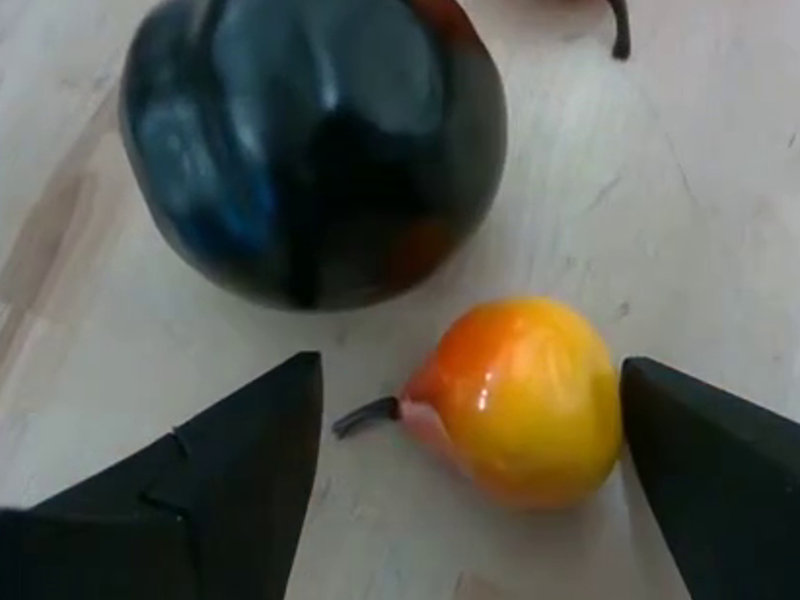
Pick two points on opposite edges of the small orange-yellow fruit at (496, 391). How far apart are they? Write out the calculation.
Actual span ≈ 2.8 cm
Edge pixels: (464, 471), (535, 298)
Span in the image = √((535 − 464)² + (471 − 298)²) = 187 px
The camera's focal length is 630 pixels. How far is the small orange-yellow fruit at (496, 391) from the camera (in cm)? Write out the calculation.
Depth = focal length × actual span / span in the image = 630 × 2.8 / 187 = 9.4 cm
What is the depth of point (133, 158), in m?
0.086
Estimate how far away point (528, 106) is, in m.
0.128
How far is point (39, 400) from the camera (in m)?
0.121
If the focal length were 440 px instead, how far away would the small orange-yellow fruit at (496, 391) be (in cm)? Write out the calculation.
Depth = focal length × actual span / span in the image = 440 × 2.8 / 187 = 6.6 cm
